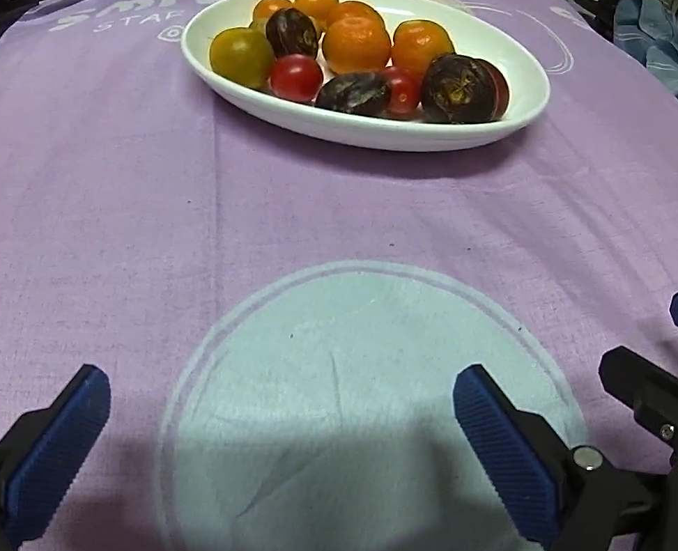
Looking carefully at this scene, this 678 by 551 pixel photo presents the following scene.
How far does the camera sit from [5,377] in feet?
0.41

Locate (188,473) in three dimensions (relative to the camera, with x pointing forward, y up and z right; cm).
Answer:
(12.2, -6.5, -4.6)

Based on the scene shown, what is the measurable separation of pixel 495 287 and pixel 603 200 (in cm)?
12.0

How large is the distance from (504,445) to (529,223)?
0.15m

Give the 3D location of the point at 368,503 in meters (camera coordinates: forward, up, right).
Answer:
(0.124, -0.073, 0.011)

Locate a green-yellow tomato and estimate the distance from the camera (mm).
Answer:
(241,53), 215 mm

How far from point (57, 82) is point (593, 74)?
1.565ft

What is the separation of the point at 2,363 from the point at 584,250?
0.911 ft

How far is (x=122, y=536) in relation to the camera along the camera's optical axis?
0.10 meters

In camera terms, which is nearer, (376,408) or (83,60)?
(376,408)

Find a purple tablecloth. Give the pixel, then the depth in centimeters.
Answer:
(35, 194), 17.9 centimeters

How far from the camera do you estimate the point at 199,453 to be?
12.7 centimetres

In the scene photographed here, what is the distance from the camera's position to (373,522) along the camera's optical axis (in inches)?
4.74

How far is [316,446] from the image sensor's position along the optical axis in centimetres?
13.4

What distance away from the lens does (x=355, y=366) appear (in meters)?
0.15

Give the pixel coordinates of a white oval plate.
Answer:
(524,111)

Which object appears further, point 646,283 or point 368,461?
point 646,283

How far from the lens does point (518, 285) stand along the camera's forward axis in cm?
18.5

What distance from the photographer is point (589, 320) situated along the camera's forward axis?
6.96 inches

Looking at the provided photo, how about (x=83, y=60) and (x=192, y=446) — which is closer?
(x=192, y=446)
